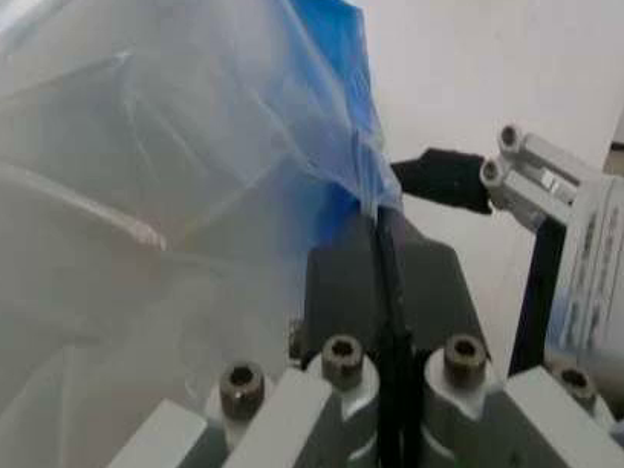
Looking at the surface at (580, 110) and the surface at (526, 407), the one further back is the surface at (580, 110).
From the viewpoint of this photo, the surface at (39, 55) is 27.3 cm away.
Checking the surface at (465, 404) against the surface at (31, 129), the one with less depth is the surface at (465, 404).
